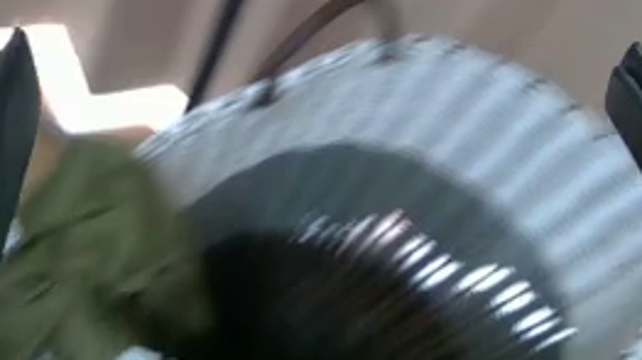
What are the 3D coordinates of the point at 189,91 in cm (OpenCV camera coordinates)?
(-17.7, -11.9, 106.6)

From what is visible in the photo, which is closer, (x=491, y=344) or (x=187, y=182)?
(x=187, y=182)

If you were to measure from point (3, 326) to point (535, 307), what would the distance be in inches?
20.80

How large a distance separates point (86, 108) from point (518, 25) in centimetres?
56.1

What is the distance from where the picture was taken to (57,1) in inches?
39.03

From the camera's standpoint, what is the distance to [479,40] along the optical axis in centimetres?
88.6

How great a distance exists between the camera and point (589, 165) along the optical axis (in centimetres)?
76.4

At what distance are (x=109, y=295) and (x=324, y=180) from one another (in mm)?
389

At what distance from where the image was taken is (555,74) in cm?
90.7

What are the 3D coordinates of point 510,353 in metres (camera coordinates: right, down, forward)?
(0.185, 0.169, 0.818)

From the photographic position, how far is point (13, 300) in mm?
454

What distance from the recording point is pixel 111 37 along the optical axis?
1.04 meters

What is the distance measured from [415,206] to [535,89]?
19.3 centimetres

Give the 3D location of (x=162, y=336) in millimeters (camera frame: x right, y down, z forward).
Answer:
(-105, 103, 537)

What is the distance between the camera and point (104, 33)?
1031mm

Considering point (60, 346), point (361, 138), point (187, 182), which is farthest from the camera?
point (361, 138)

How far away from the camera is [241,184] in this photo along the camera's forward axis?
0.74 metres

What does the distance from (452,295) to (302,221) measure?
0.588 ft

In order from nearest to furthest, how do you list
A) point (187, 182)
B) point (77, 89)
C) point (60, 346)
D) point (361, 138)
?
point (60, 346)
point (187, 182)
point (361, 138)
point (77, 89)

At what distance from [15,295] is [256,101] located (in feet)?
0.82

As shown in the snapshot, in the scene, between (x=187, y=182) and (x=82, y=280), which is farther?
(x=187, y=182)

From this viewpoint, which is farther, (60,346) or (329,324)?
(329,324)

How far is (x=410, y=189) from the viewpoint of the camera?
85.9 centimetres
